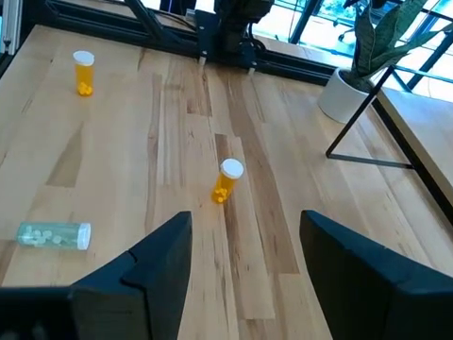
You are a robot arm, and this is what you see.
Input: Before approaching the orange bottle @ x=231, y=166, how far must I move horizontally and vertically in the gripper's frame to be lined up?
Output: Left: 0.1 cm and down: 6.7 cm
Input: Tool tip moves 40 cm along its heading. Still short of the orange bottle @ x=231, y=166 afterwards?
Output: No
